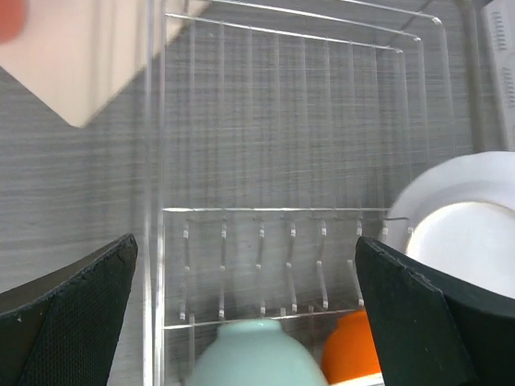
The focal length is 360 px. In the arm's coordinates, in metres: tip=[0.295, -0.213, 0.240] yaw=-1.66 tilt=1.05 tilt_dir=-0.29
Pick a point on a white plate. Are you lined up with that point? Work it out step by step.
White plate: pixel (476, 211)
Spot straight below the gripper: (177, 250)
Gap right in the picture ~ 0.229 m
Gap up in the picture ~ 0.032 m
Picture right, in the arm's axes = (cos(yaw), sin(yaw)) = (cos(-1.66), sin(-1.66)) = (-0.089, -0.996)
Picture up, in the arm's axes = (-sin(yaw), cos(yaw)) = (0.996, -0.089)
Move = gap right * picture right + gap up * picture up = 0.229 * (-0.089, -0.996) + 0.032 * (0.996, -0.089) = (0.011, -0.231) m
Target = tip + move = (0.295, -0.213) + (0.011, -0.231) = (0.306, -0.444) m
Distance to move = sqrt(0.011**2 + (-0.231)**2) = 0.231 m
Lined up (within 0.02 m)? 0.231 >= 0.02, so no
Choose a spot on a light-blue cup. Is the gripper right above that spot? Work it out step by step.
Light-blue cup: pixel (255, 368)
Spot straight below the gripper: (177, 250)
Gap right in the picture ~ 0.043 m
Gap up in the picture ~ -0.085 m
Picture right, in the arm's axes = (cos(yaw), sin(yaw)) = (cos(-1.66), sin(-1.66)) = (-0.089, -0.996)
Picture up, in the arm's axes = (-sin(yaw), cos(yaw)) = (0.996, -0.089)
Move = gap right * picture right + gap up * picture up = 0.043 * (-0.089, -0.996) + (-0.085) * (0.996, -0.089) = (-0.088, -0.035) m
Target = tip + move = (0.295, -0.213) + (-0.088, -0.035) = (0.207, -0.248) m
Distance to move = sqrt((-0.088)**2 + (-0.035)**2) = 0.095 m
Lined up (within 0.02 m)? 0.095 >= 0.02, so no
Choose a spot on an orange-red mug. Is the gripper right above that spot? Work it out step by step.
Orange-red mug: pixel (350, 358)
Spot straight below the gripper: (177, 250)
Gap right in the picture ~ 0.126 m
Gap up in the picture ~ -0.088 m
Picture right, in the arm's axes = (cos(yaw), sin(yaw)) = (cos(-1.66), sin(-1.66)) = (-0.089, -0.996)
Picture up, in the arm's axes = (-sin(yaw), cos(yaw)) = (0.996, -0.089)
Move = gap right * picture right + gap up * picture up = 0.126 * (-0.089, -0.996) + (-0.088) * (0.996, -0.089) = (-0.099, -0.118) m
Target = tip + move = (0.295, -0.213) + (-0.099, -0.118) = (0.196, -0.331) m
Distance to move = sqrt((-0.099)**2 + (-0.118)**2) = 0.154 m
Lined up (within 0.02 m)? 0.154 >= 0.02, so no
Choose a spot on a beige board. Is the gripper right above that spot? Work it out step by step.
Beige board: pixel (79, 50)
Spot straight below the gripper: (177, 250)
Gap right in the picture ~ -0.100 m
Gap up in the picture ~ 0.191 m
Picture right, in the arm's axes = (cos(yaw), sin(yaw)) = (cos(-1.66), sin(-1.66)) = (-0.089, -0.996)
Picture up, in the arm's axes = (-sin(yaw), cos(yaw)) = (0.996, -0.089)
Move = gap right * picture right + gap up * picture up = -0.100 * (-0.089, -0.996) + 0.191 * (0.996, -0.089) = (0.199, 0.083) m
Target = tip + move = (0.295, -0.213) + (0.199, 0.083) = (0.494, -0.130) m
Distance to move = sqrt(0.199**2 + 0.083**2) = 0.216 m
Lined up (within 0.02 m)? 0.216 >= 0.02, so no
